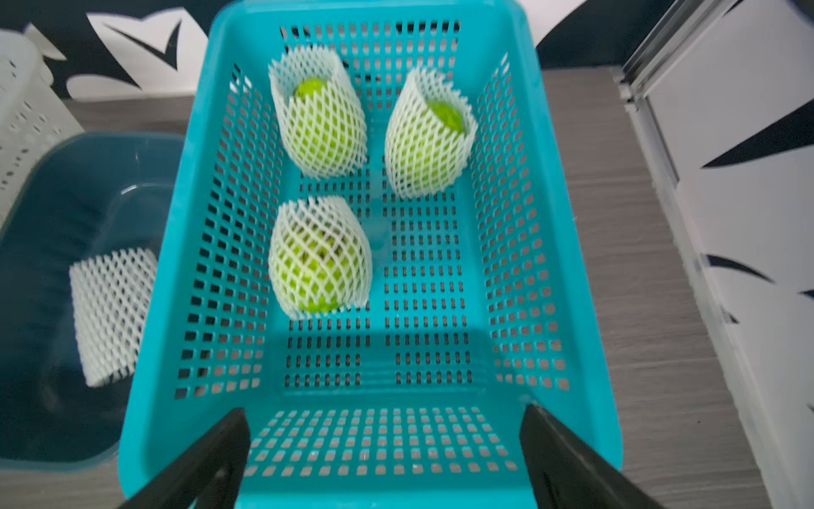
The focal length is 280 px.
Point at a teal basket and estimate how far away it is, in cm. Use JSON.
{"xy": [386, 395], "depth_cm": 24.6}
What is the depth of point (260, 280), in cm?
25.4
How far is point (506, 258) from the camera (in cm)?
23.3
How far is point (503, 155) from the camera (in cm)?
24.1
